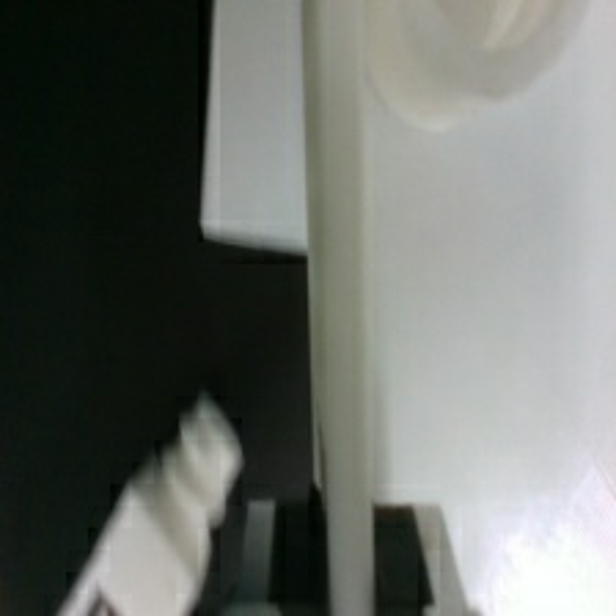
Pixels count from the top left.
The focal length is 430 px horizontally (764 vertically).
(1) Which is further into the scene, pixel (125,353) or pixel (438,303)? Tell me briefly.
Solution: pixel (125,353)
(2) Guess how far pixel (136,210) is from the lens. A rough figure will do. Tell me briefly.
Solution: Roughly 171 millimetres.
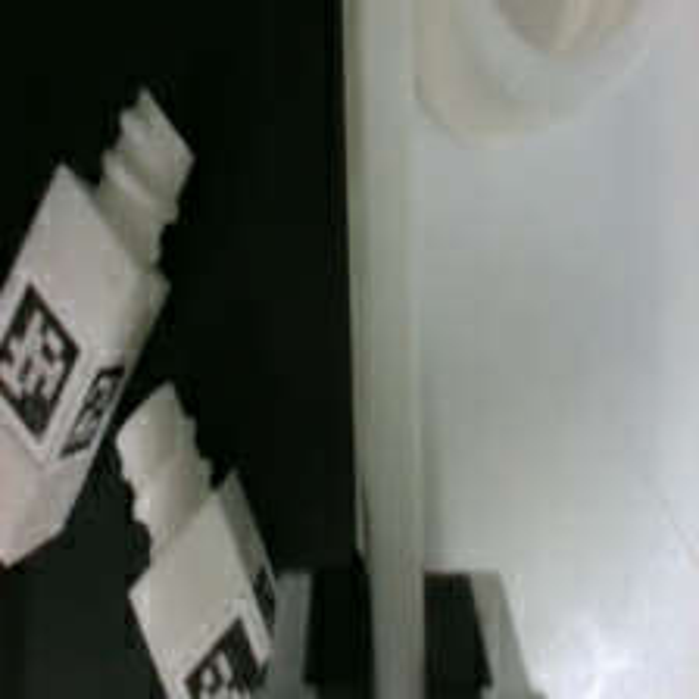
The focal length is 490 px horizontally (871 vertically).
(3) Which is further into the scene, pixel (126,95) or pixel (619,304)? Tell me briefly.
Solution: pixel (126,95)
(4) Guess how far pixel (635,519) is from the lens. A rough figure will do. Tell me briefly.
Solution: Roughly 142 millimetres.
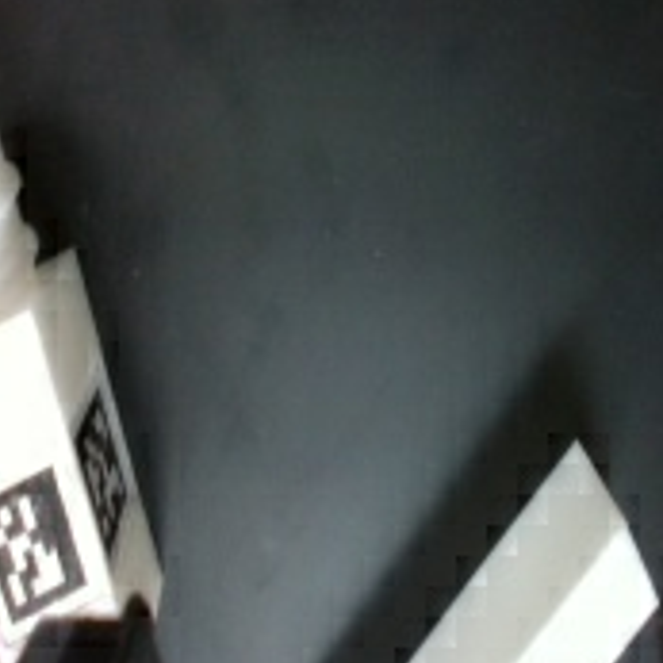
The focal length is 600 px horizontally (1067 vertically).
(5) Which is further into the scene, pixel (5,649) or pixel (247,469)? Tell me briefly.
Solution: pixel (247,469)
(6) Guess how far pixel (239,274) is from the lens. A rough figure will do. Tell me briefly.
Solution: Roughly 174 millimetres.
